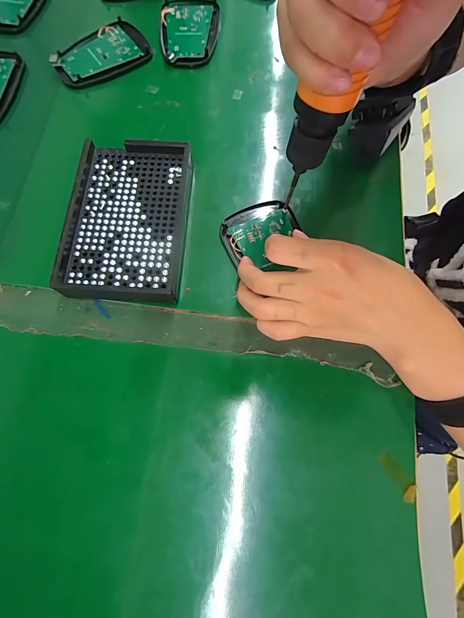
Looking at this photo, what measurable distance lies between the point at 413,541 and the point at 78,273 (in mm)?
290

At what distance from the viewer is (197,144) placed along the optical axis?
0.894ft

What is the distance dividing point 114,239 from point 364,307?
0.635ft

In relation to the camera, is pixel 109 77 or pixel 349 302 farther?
pixel 109 77

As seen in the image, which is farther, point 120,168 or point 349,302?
point 120,168

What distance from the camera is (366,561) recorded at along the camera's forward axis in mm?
175

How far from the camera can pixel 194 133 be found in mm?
277

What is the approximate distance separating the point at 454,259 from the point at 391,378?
0.114 meters

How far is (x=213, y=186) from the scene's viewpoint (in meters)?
0.260

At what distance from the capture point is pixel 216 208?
25.5cm

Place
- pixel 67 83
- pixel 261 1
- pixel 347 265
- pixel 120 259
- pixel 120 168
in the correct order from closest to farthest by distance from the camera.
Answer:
pixel 347 265, pixel 120 259, pixel 120 168, pixel 67 83, pixel 261 1

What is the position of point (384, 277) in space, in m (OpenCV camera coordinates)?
(0.094, -0.019, 0.176)

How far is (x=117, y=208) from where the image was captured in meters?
0.238

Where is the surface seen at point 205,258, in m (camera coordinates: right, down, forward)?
(-0.022, -0.042, 0.240)

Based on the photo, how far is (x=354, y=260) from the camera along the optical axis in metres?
0.176

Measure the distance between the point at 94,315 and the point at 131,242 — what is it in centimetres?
6.6

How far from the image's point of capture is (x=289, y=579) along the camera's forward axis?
18.2 cm

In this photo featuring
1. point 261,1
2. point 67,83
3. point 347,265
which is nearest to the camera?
point 347,265

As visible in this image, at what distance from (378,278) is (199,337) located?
13.1cm

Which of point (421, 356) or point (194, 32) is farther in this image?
point (194, 32)

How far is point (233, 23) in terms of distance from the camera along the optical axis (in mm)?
319

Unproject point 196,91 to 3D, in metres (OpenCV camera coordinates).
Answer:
(-0.037, -0.224, 0.294)

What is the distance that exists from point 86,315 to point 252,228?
153 mm
